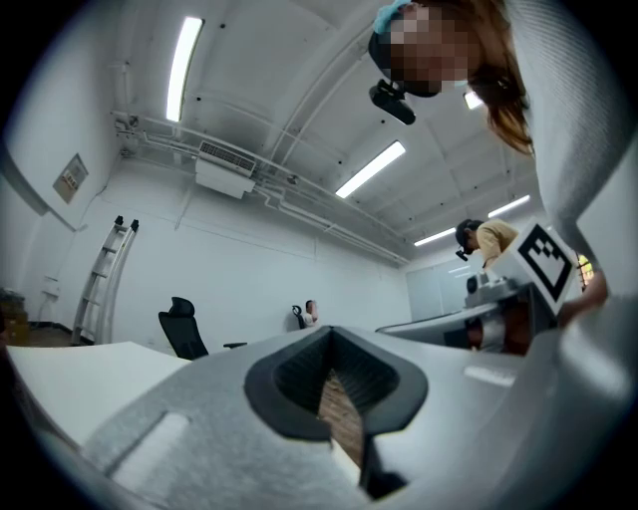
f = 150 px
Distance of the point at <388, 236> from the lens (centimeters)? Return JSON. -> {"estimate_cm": 425.0}
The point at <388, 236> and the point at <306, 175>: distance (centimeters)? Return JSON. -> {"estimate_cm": 287.5}
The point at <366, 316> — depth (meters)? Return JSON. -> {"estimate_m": 3.339}
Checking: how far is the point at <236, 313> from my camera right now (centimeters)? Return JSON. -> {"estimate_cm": 188.7}
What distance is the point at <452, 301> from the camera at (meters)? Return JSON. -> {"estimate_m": 3.338}
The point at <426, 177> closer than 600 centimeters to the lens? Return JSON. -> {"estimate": true}
